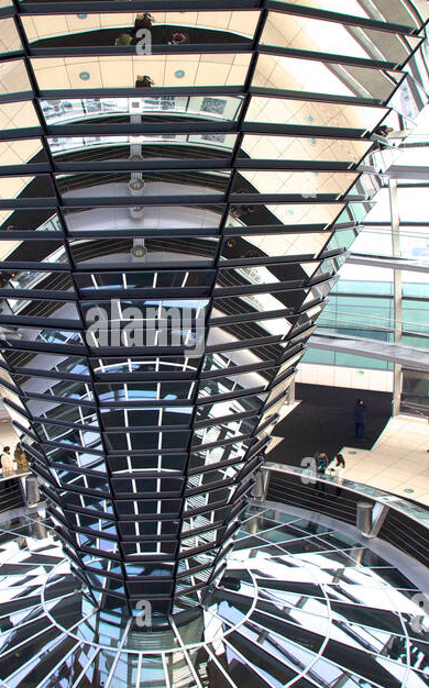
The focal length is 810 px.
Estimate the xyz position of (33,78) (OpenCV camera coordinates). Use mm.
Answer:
(-1606, -2335, 7139)

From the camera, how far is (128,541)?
37.6 ft

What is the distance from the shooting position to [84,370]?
10.1 metres

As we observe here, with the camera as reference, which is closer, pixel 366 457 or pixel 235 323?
pixel 235 323

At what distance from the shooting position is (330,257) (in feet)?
35.7

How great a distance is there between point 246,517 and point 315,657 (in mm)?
5600

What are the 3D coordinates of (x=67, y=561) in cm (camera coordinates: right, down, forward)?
(-278, 411, 1492)

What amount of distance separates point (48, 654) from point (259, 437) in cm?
474

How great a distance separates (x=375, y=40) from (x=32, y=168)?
142 inches

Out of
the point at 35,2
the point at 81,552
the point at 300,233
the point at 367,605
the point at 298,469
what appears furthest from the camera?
the point at 298,469

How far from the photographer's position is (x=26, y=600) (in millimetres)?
13678

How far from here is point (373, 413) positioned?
26700mm

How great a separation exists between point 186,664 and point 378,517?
7.10m

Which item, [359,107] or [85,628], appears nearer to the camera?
[359,107]

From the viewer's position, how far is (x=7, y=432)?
25.2m

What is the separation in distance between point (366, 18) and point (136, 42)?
230 centimetres

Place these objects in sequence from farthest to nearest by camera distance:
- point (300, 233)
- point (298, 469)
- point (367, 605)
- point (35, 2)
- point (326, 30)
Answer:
point (298, 469), point (367, 605), point (300, 233), point (326, 30), point (35, 2)

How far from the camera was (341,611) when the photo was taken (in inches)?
550

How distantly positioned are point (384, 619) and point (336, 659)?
5.57 ft

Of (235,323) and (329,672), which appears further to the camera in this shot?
(329,672)

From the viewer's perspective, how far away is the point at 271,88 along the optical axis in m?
7.89

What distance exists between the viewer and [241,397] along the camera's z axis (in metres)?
11.0

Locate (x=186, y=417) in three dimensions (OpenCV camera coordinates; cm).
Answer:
(-39, 99, 1079)
